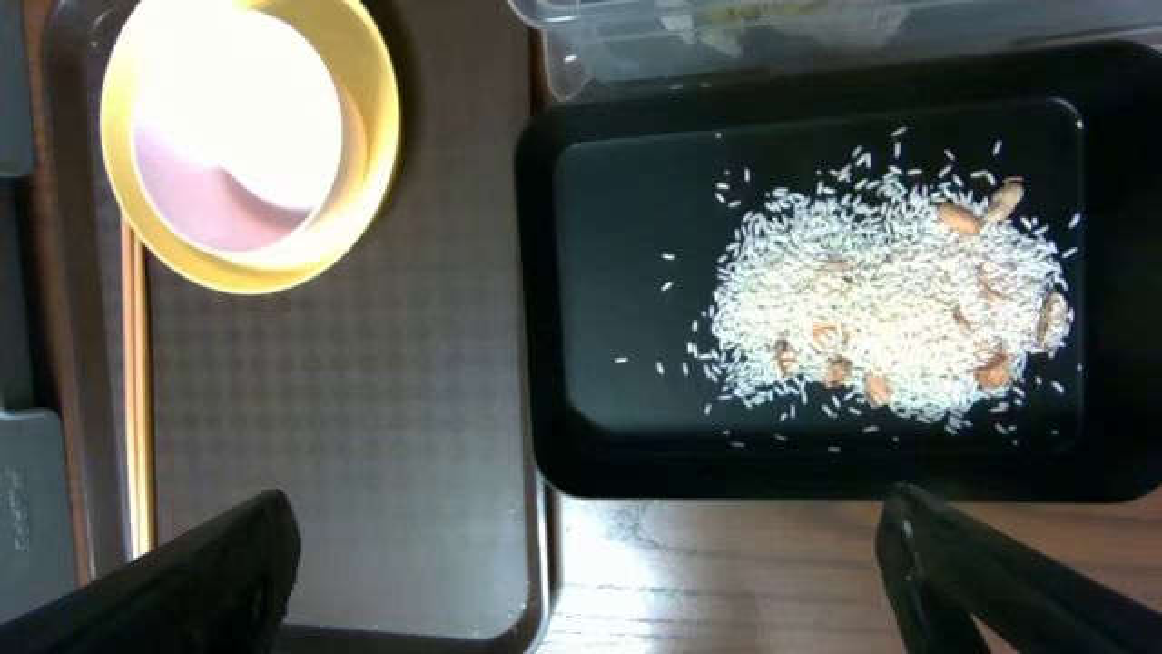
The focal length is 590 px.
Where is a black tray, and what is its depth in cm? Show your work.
Pixel: (623, 162)
Edges: (839, 75), (839, 496)
Size in pixels = 496 - 75 = 421 px
Real size ≈ 19.7 cm
Distance = focal length × real size / size in pixels = 590 × 19.7 / 421 = 27.6 cm
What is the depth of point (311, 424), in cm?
35.0
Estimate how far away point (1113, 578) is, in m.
0.280
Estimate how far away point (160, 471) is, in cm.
37.2
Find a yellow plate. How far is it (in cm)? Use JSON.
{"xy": [353, 29], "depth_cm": 31.1}
